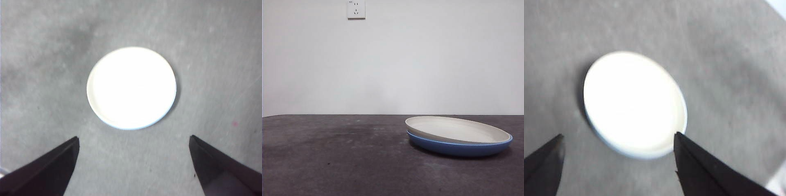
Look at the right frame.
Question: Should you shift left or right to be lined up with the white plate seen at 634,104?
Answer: right

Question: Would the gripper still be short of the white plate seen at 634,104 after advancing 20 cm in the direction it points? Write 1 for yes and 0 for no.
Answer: 1

